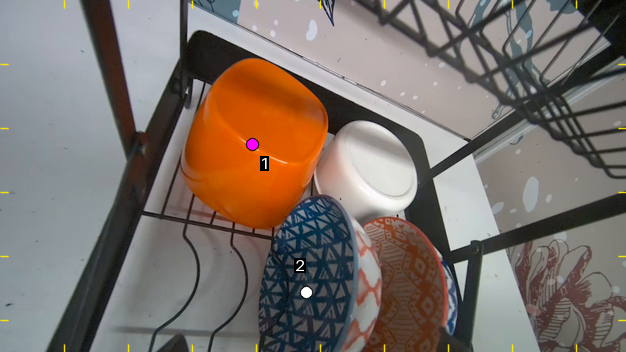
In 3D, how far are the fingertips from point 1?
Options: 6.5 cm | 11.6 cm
11.6 cm
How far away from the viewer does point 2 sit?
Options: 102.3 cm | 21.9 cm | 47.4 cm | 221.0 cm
21.9 cm
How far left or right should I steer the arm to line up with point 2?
0.4 cm to the left
